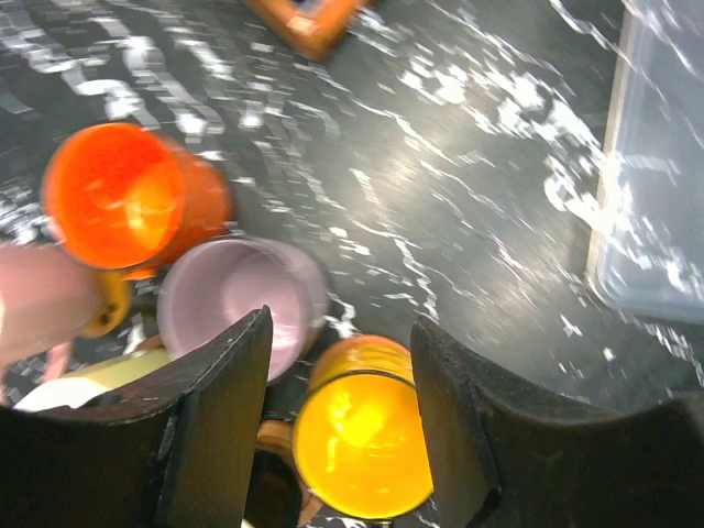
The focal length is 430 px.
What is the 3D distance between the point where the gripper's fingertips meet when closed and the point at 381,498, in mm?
148

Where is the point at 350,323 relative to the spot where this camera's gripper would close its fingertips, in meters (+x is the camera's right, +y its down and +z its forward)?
(0.007, 0.025, 0.182)

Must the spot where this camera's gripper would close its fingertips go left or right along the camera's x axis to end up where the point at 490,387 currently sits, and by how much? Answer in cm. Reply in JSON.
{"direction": "right", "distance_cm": 3.0}

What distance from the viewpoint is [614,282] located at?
1.013ft

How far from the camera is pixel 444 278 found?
12.70 inches

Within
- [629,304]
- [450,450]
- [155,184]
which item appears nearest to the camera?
[450,450]

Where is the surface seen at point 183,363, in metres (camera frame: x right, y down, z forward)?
(-0.036, 0.021, 0.095)

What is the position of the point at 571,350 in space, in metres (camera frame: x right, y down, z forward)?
(0.168, 0.062, 0.316)

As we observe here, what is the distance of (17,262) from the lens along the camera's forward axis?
0.259 meters

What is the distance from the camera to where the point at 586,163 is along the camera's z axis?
1.013 ft

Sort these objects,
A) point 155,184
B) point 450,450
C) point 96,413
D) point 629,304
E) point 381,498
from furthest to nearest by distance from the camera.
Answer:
point 155,184 > point 629,304 > point 381,498 > point 450,450 > point 96,413

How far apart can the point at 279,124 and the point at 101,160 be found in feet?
0.414

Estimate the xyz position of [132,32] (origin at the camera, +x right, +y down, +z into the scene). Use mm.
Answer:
(-167, -186, 337)

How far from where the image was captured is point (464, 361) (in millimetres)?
98

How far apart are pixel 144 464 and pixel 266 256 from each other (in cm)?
27.4

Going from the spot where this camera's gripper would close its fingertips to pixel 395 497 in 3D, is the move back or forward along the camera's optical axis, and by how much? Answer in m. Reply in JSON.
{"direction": "forward", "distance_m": 0.093}

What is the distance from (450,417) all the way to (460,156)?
0.856ft

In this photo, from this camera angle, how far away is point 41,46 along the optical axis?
0.345 m

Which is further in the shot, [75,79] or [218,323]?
[75,79]

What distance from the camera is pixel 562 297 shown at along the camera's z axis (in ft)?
1.032

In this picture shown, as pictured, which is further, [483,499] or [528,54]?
[528,54]

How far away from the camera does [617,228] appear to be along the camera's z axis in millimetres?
308

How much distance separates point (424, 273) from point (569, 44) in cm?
19.4

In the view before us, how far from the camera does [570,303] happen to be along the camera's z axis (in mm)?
314

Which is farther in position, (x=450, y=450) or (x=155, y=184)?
(x=155, y=184)

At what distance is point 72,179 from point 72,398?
132 mm

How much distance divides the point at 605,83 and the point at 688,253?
135mm
